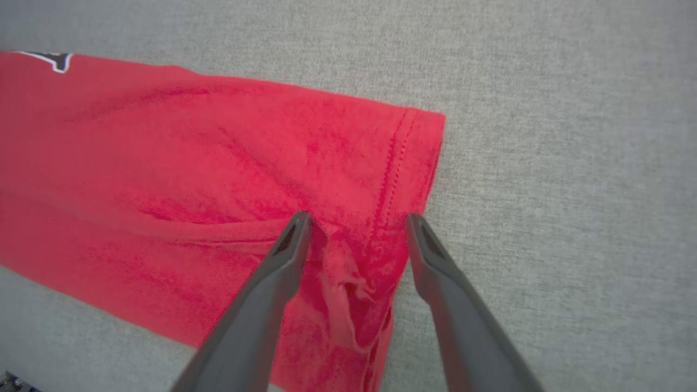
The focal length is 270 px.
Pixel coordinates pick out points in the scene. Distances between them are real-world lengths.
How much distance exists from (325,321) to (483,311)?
0.072m

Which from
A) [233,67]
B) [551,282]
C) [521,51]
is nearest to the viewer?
[551,282]

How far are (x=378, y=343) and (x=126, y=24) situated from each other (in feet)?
0.841

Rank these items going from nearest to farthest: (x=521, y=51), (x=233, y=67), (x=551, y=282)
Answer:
1. (x=551, y=282)
2. (x=521, y=51)
3. (x=233, y=67)

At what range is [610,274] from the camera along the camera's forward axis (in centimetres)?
10.5

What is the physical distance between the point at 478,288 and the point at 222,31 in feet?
0.647

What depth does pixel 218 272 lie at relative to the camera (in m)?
0.133

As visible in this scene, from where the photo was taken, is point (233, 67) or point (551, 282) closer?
point (551, 282)

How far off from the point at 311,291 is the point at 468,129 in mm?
103

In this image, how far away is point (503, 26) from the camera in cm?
13.3

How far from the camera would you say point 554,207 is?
112mm

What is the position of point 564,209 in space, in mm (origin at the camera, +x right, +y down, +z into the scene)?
(93, 6, 112)

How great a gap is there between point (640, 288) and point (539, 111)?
0.084 meters

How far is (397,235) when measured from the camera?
114 mm

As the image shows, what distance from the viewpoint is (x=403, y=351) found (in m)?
0.114

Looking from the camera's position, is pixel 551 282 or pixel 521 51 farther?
pixel 521 51

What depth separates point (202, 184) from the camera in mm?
134

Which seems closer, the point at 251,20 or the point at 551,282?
the point at 551,282

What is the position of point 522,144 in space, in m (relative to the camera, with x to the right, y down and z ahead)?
(0.079, -0.023, 0.119)

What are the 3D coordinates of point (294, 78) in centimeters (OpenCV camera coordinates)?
(-2.8, -6.3, 14.4)

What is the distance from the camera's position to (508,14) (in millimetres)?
134

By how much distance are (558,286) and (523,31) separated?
122mm

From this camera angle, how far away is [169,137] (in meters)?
0.142
